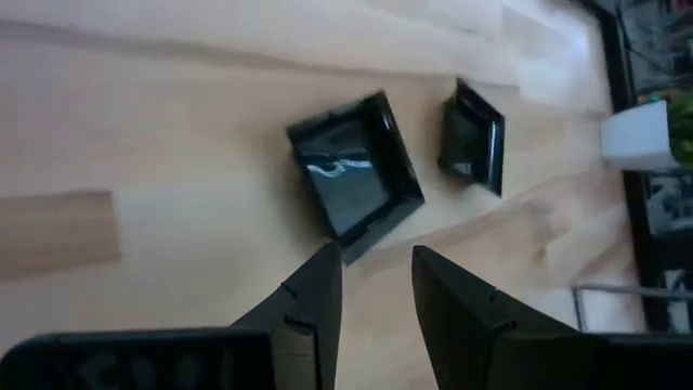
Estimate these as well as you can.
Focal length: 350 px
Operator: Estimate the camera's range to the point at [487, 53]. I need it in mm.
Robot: Roughly 278 mm.
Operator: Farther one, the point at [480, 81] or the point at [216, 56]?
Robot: The point at [480, 81].
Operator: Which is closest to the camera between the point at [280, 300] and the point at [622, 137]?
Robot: The point at [280, 300].
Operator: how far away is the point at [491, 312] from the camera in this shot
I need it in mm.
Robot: Roughly 65 mm.
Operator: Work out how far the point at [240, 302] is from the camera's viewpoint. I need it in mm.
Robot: Roughly 133 mm.
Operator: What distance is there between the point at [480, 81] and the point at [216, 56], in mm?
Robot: Roughly 202 mm.
